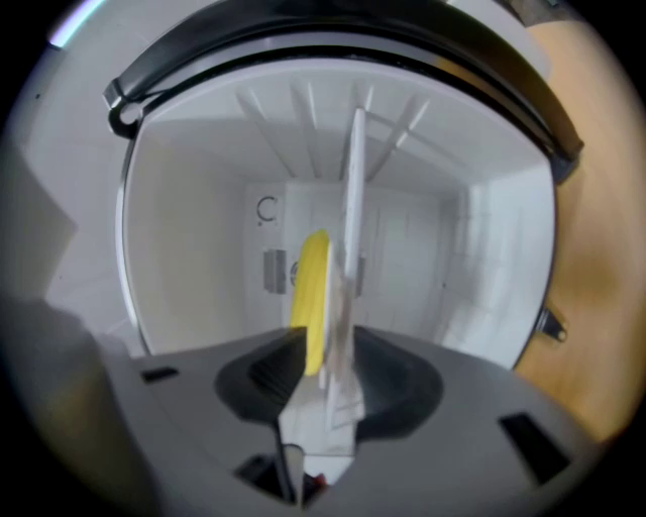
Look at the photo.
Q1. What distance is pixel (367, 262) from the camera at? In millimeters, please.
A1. 266 mm

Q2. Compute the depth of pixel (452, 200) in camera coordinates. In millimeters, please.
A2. 212 mm

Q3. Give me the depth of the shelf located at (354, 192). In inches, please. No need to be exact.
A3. 4 in

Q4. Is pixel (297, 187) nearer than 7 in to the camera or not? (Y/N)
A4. N

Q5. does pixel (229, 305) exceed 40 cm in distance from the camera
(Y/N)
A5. N

